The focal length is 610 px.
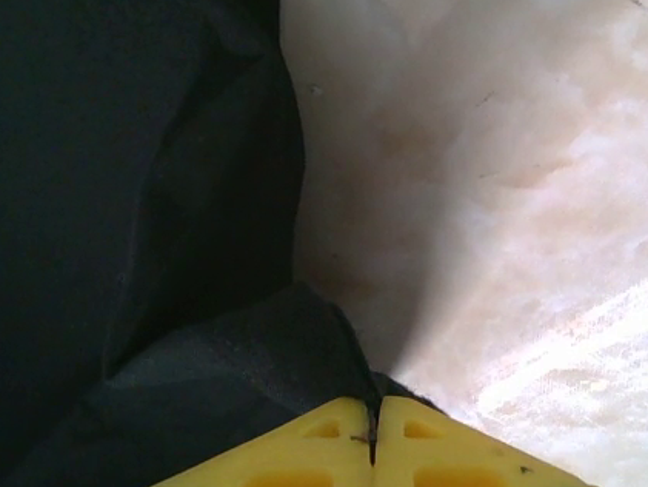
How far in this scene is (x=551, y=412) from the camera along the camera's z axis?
0.701 feet

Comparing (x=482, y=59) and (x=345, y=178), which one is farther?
(x=345, y=178)

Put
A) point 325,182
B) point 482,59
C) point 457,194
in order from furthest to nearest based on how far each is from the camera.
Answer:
1. point 325,182
2. point 457,194
3. point 482,59

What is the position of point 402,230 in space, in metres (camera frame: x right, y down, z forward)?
(0.028, -0.005, 0.217)

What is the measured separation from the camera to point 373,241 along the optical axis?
226 millimetres

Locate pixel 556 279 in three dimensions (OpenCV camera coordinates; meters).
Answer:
(0.076, 0.012, 0.193)

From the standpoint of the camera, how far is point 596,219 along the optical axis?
0.178m

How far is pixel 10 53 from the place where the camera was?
0.919 ft

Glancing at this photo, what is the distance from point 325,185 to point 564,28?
0.101 meters

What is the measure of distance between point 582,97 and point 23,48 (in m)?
0.238

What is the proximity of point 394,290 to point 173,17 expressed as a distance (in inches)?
5.12

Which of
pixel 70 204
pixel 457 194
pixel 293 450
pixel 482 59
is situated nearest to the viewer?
pixel 293 450

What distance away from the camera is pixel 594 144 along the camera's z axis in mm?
169

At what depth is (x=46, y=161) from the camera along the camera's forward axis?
11.79 inches

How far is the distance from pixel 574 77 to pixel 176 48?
0.144 m

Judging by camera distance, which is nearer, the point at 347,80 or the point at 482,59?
the point at 482,59

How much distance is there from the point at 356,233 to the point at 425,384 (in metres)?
0.066

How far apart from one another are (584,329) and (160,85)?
17.9 centimetres

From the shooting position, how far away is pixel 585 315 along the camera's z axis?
0.630 feet

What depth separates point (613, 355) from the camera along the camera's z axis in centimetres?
19.2

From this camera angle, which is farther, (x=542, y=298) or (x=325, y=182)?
(x=325, y=182)

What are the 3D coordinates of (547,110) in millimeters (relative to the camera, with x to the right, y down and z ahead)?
(66, -39, 172)

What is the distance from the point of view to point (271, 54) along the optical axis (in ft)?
0.668
